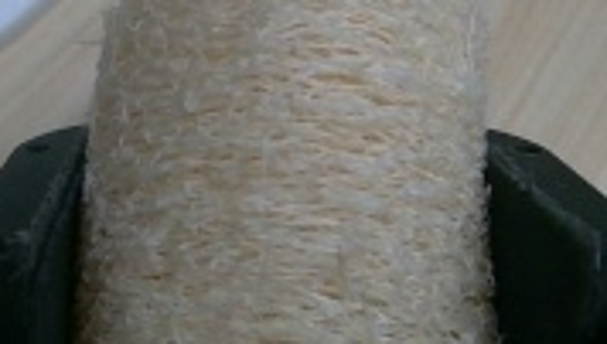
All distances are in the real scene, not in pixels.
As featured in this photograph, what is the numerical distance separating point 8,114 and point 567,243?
0.114 metres

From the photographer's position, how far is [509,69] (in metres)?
0.169

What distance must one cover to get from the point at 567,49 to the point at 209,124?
0.430ft

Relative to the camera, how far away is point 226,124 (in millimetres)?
62

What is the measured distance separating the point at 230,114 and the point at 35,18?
0.111m

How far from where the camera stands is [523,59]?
0.559 ft

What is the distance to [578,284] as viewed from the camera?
0.239 feet

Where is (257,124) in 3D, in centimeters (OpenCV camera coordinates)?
(-0.4, -0.4, 6.2)

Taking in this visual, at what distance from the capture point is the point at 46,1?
0.515 feet

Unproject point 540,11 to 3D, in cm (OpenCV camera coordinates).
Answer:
(5.4, -3.7, 17.6)

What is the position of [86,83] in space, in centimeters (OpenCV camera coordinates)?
(-4.6, -1.9, 15.2)

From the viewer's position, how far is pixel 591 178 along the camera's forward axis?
0.161 m

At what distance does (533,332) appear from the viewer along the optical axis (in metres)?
0.080

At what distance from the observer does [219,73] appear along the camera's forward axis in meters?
0.063

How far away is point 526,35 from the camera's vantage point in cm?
17.3
